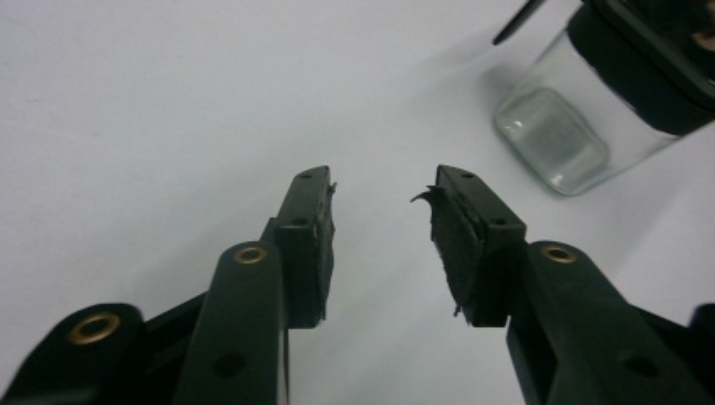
Q: The jar at 589,118 is how far from the camera? Use a full sentence.
A: The jar at 589,118 is at a depth of 0.187m.
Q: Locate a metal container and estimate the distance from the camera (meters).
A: I don't see a metal container.
